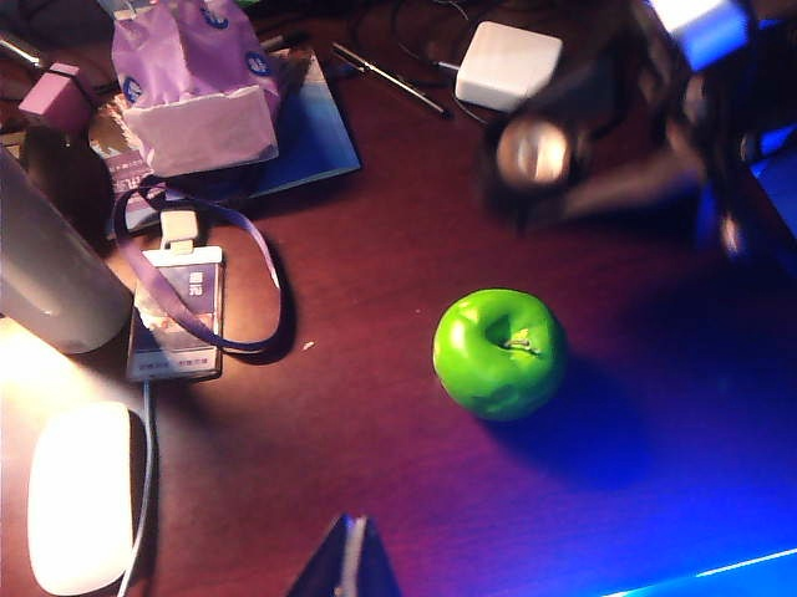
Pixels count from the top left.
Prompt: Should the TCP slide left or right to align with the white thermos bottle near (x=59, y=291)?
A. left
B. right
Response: A. left

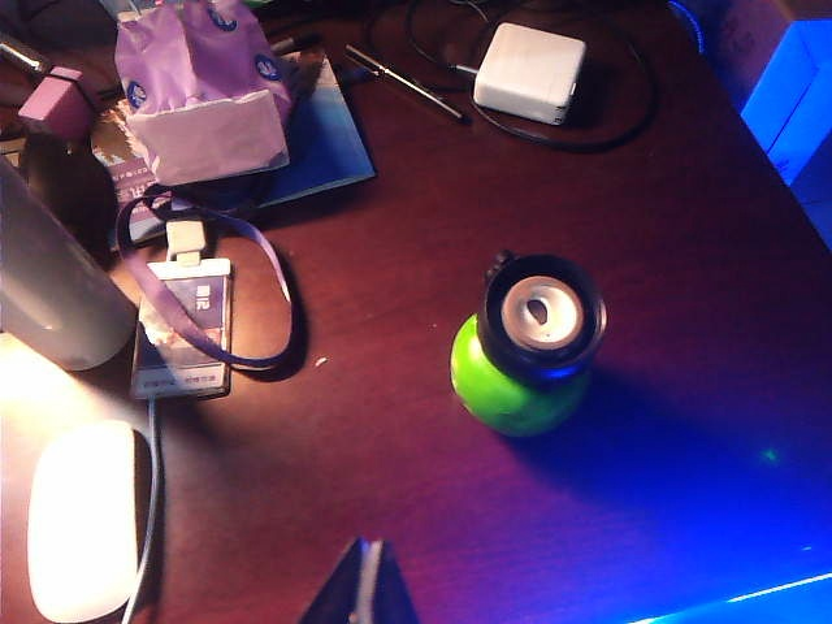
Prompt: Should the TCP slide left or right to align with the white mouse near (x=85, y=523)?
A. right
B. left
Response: B. left

